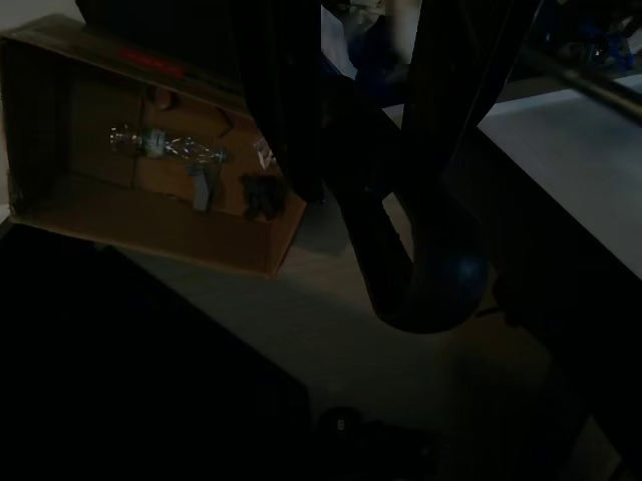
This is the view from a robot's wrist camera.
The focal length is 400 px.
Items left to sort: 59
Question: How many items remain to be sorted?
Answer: 59 items

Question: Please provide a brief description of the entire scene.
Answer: The photo shows a dimly lit indoor area, with dark gripper parts extending down from the top of the view. An open cardboard box at the upper left contains a clear plastic bottle and several small items. A pale, flat surface is visible on the right, and much of the lower part of the view is in deep shadow.

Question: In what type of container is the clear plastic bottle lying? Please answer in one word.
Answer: Box

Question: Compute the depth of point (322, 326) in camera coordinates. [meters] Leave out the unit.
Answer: 1.009

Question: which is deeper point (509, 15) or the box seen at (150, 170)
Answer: box seen at (150, 170)

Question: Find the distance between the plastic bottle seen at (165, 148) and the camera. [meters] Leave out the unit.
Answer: 0.684

